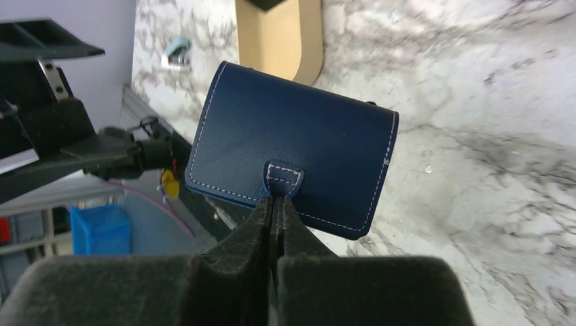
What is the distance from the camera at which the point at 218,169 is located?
0.508 ft

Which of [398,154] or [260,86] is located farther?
[398,154]

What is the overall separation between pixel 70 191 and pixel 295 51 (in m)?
0.712

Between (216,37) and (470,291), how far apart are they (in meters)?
0.453

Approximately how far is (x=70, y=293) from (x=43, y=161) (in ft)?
0.908

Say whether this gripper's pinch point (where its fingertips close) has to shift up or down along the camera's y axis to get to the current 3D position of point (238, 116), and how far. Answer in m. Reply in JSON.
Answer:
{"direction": "up", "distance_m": 0.044}

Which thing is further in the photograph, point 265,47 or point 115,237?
point 115,237

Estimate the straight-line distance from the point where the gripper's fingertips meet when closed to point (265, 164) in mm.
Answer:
20

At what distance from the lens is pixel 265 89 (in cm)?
15.7

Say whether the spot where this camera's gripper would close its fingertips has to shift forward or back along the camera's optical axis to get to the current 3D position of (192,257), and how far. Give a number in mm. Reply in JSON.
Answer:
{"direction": "back", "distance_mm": 115}

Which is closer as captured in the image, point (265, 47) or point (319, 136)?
point (319, 136)

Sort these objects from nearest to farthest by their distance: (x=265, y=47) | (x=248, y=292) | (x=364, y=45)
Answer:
(x=248, y=292), (x=364, y=45), (x=265, y=47)

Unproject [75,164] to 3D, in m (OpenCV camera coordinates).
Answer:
(-0.177, 0.000, 0.239)

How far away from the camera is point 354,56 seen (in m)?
0.296

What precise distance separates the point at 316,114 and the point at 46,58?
0.191m

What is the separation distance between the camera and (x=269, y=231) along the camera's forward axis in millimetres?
98

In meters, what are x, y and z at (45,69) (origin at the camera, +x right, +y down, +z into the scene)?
(-0.209, -0.082, 0.249)

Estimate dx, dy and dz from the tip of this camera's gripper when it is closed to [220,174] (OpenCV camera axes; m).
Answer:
(-0.030, -0.013, 0.005)

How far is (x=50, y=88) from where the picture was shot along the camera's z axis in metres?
0.256

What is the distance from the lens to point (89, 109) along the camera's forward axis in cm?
72.4

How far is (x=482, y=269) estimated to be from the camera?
241 mm

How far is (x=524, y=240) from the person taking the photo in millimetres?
219

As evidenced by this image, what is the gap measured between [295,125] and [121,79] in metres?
0.745

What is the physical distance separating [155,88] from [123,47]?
0.589ft

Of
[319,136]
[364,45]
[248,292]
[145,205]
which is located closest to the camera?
[248,292]

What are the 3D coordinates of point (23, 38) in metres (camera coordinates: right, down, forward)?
(-0.194, -0.092, 0.212)

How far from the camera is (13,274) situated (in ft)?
6.745
